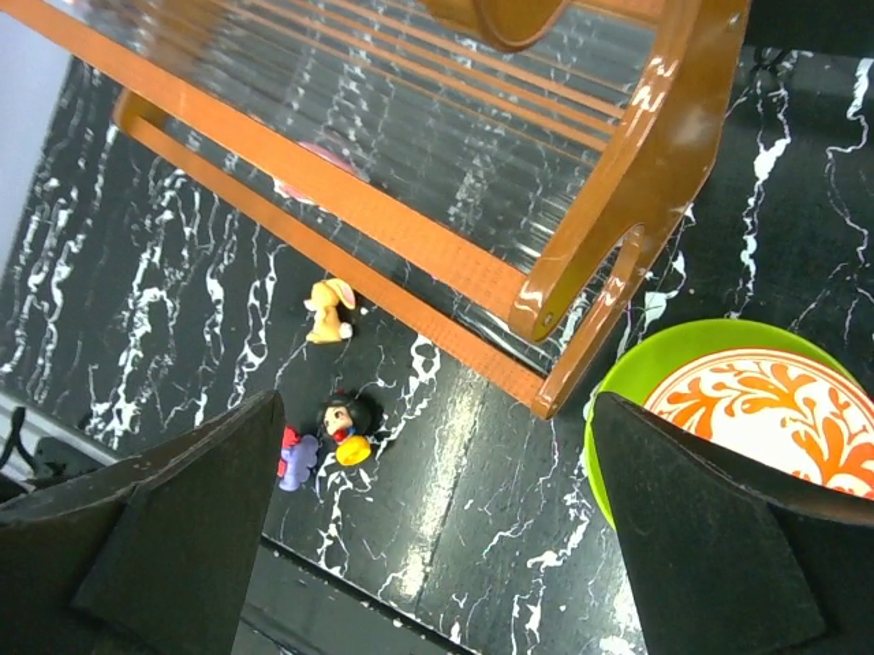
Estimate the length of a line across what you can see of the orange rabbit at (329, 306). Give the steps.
Actual span ≈ 4.7 cm
Edges: (329, 280), (329, 341)
Apparent span = 341 − 280 = 61 px
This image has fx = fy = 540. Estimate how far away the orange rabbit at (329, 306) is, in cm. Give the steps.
Depth = focal length × actual span ÷ apparent span = 540 × 4.7 ÷ 61 = 41.6 cm
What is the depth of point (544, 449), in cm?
35.1
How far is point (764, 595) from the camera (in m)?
0.07
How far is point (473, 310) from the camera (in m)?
0.38
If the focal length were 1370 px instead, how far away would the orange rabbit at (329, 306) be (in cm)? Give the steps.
Depth = focal length × actual span ÷ apparent span = 1370 × 4.7 ÷ 61 = 105.6 cm
